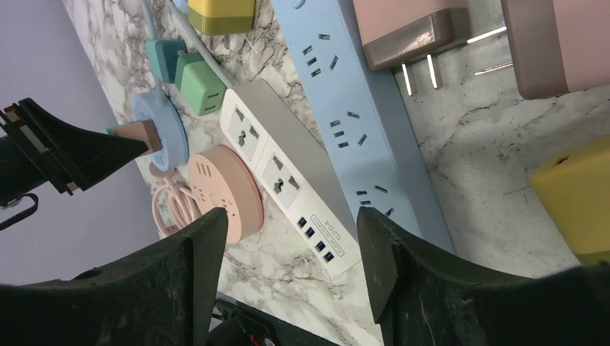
Which side should the gripper move toward to increase its distance from the blue power strip @ (352,94)? Return JSON.
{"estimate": "left"}
Is the white power strip @ (286,158) within a 4 centimeters straight-line reach from the fingertips of the gripper? Return JSON.
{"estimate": false}
vertically in the picture, does the white power strip @ (286,158) go down or up to reach the blue power strip @ (352,94)? Return JSON.
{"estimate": "up"}
